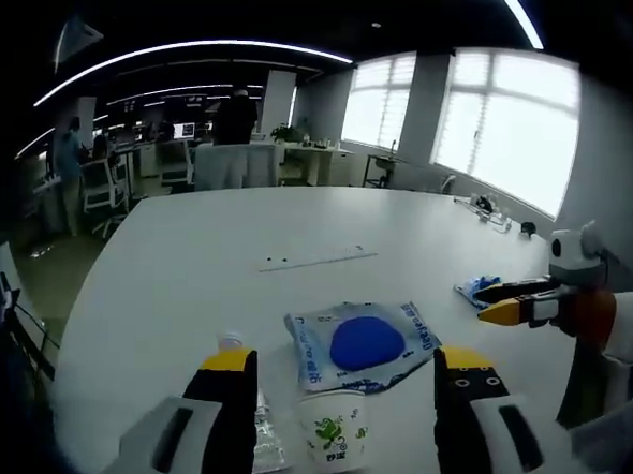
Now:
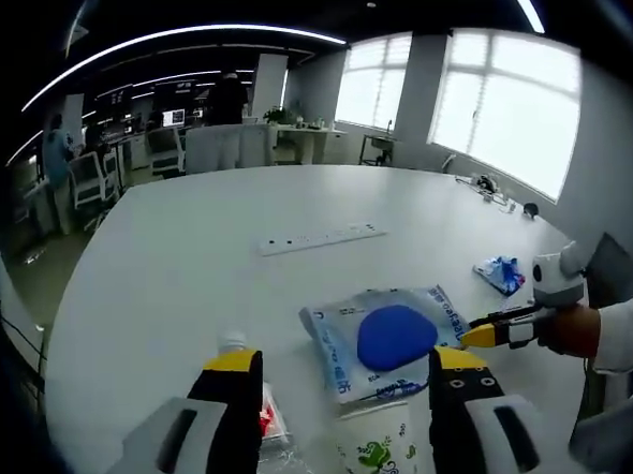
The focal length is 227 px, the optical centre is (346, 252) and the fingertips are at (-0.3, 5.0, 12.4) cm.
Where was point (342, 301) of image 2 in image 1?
[321, 311]
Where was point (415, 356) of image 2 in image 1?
[382, 360]
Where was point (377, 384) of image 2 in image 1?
[343, 379]
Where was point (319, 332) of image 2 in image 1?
[298, 333]
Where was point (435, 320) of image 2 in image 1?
[403, 331]
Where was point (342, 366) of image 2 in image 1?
[315, 362]
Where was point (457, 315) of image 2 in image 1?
[426, 328]
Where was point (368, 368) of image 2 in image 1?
[338, 366]
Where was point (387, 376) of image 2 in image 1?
[354, 374]
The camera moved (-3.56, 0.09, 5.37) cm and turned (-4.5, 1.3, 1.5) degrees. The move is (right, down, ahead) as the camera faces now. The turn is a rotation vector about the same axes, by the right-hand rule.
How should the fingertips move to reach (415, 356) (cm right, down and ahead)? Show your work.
Match in image 1: (382, 360)
Lens distortion: too large to triangulate
Estimated depth: about 23.2 cm
Right of the camera: about 8.0 cm
Down from the camera: about 12.0 cm
From the fingertips = (right, down, depth) - fingertips = (8.0, 12.0, 23.2) - (-0.3, 5.0, 12.4) = (8.3, 7.0, 10.8) cm
Would the fingertips close on that exact spot? no
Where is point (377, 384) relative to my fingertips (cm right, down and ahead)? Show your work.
Match in image 1: (343, 379)
Lens distortion: too large to triangulate
Estimated depth: about 19.7 cm
Right of the camera: about 3.1 cm
Down from the camera: about 13.2 cm
From the fingertips = (right, down, depth) - fingertips = (3.1, 13.2, 19.7) - (-0.3, 5.0, 12.4) = (3.4, 8.2, 7.3) cm
Would the fingertips close on that exact spot? no
